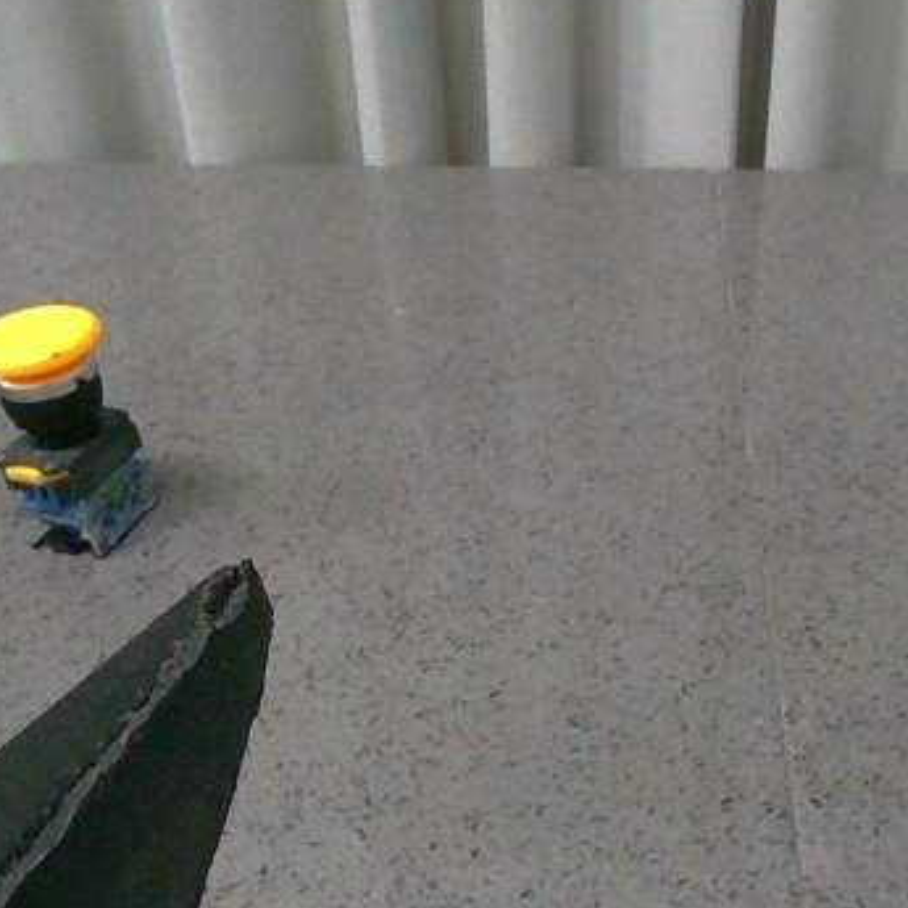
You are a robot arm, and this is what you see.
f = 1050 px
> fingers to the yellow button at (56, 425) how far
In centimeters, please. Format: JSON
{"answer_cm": 27.7}
